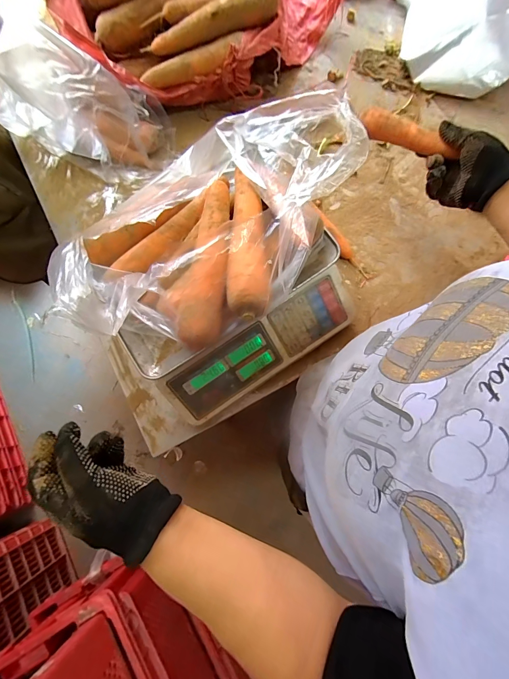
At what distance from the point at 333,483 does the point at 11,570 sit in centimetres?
128.8

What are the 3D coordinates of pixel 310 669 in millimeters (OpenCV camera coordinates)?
(41, 240, 224)

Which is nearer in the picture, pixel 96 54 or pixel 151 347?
pixel 151 347

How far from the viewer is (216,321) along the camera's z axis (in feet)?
1.154

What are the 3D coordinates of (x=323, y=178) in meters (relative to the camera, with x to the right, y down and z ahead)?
(0.070, -0.163, 0.313)

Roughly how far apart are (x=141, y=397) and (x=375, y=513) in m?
0.435

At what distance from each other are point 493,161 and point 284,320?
13.29 inches

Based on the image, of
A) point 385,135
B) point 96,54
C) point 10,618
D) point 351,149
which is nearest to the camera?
point 351,149

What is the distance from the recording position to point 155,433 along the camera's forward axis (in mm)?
515

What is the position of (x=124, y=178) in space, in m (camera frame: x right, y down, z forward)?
(-0.260, -0.321, 0.615)

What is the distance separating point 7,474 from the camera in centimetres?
120.1

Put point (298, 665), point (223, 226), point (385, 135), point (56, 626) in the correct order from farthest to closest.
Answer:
1. point (56, 626)
2. point (385, 135)
3. point (223, 226)
4. point (298, 665)

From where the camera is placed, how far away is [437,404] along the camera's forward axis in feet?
0.613

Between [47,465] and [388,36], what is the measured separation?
1.000 meters

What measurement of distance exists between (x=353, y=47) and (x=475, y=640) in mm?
969

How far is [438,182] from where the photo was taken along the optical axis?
0.440 meters

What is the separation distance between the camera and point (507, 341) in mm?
189

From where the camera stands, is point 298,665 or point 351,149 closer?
point 298,665

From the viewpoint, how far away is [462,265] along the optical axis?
552mm

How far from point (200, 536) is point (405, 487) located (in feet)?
0.566

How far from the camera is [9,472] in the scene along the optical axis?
121.0cm

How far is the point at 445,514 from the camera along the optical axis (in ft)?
0.487

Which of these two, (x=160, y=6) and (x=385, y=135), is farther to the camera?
(x=160, y=6)
